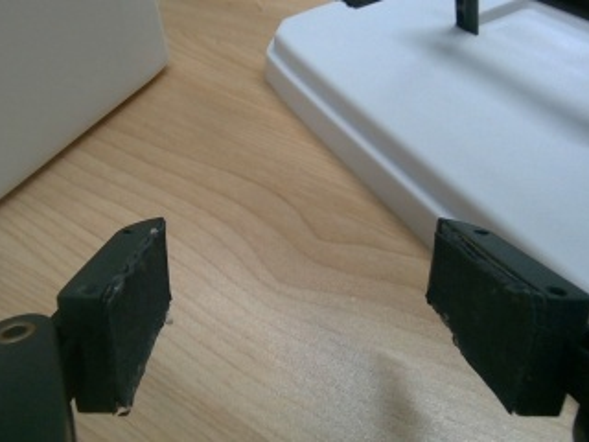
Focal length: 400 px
### Let me know the depth of pixel 8,174. Measure in centimetres.
That's 17.2 cm.

### Let me know the depth of pixel 553,150. Measure in centimetres.
That's 15.0 cm.

### Let me know the depth of pixel 569,424. Measure in centimetres.
That's 9.9 cm.

### Let me know the depth of pixel 201,339. Measure in centimetres.
That's 13.7 cm.

### Let me know the depth of pixel 11,264. Measure in centimetres.
That's 15.7 cm.

### Let me know the depth of pixel 444,253. Measure in centimetres.
That's 9.3 cm.

### What's the distance to pixel 234,127 from the camera position (centimetres)?
Maybe 20.7 cm.

